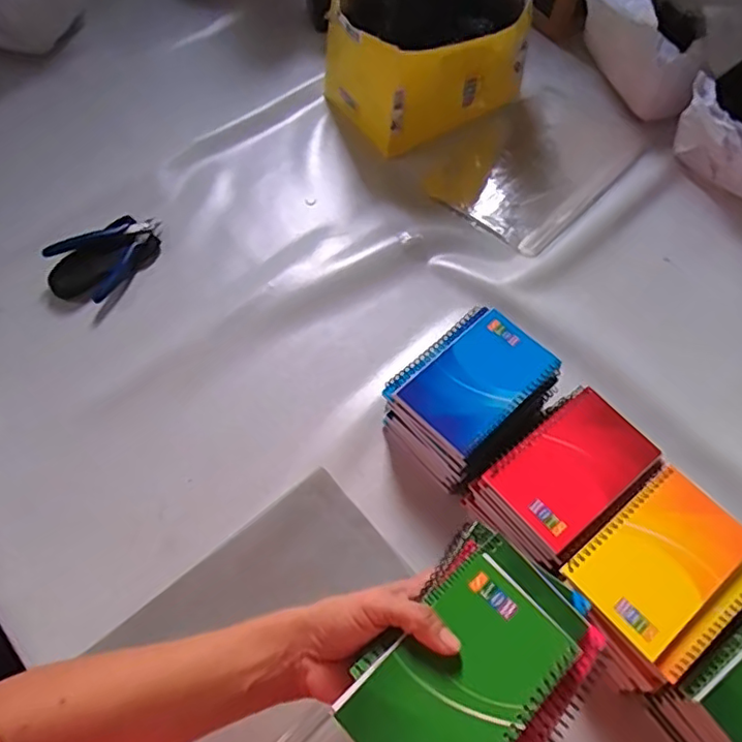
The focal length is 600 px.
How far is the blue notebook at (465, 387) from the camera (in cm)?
53.0
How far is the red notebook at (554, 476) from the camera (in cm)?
49.0
